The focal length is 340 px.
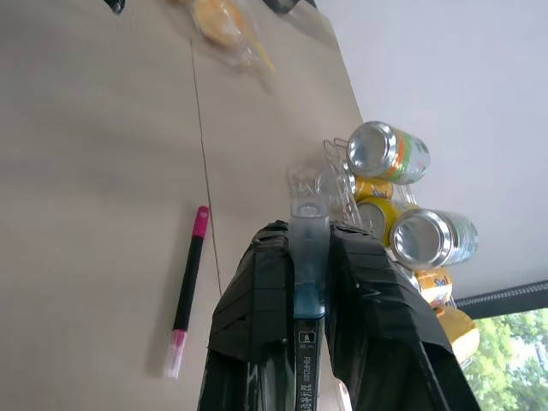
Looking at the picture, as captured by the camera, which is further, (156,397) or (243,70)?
(243,70)

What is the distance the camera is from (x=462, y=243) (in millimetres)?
342

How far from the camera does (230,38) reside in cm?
40.7

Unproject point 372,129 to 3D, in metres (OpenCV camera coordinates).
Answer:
(0.111, -0.081, 0.361)

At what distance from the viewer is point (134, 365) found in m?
0.230

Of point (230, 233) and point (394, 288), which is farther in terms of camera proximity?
point (230, 233)

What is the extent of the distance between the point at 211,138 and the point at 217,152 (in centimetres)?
1.8

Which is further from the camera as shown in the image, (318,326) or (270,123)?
(270,123)

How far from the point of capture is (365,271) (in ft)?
0.223

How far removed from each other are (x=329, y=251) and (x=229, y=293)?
0.087 feet

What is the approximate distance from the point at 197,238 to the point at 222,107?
18.5cm

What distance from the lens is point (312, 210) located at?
0.083m

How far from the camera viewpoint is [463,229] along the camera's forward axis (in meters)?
0.354

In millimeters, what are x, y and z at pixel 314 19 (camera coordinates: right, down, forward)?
(98, -409, 734)

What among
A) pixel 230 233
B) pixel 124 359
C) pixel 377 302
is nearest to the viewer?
pixel 377 302

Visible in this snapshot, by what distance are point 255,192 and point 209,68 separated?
170 mm

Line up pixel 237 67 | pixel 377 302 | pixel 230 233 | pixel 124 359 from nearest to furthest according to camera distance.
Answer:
pixel 377 302
pixel 124 359
pixel 230 233
pixel 237 67

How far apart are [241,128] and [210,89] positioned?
0.058 meters

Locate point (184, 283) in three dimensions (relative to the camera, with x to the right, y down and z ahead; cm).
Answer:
(-6.9, 6.4, 27.1)

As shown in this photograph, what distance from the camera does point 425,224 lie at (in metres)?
0.323

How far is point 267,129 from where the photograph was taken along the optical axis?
44.6cm

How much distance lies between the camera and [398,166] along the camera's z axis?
368 millimetres

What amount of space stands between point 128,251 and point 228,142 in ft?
0.581
